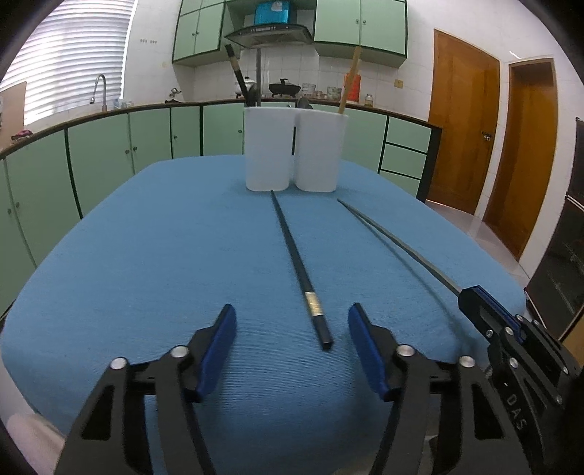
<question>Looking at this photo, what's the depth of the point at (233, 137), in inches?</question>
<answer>71.8 in</answer>
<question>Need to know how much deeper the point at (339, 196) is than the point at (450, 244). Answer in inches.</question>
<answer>3.5 in</answer>
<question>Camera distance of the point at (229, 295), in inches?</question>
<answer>5.8 in</answer>
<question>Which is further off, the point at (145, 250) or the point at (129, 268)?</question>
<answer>The point at (145, 250)</answer>
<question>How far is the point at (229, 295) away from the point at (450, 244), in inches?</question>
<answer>10.5 in</answer>
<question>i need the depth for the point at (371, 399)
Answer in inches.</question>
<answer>3.6 in</answer>
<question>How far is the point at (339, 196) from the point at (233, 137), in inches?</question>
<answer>73.8 in</answer>
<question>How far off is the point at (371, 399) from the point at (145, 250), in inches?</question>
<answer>8.3 in</answer>
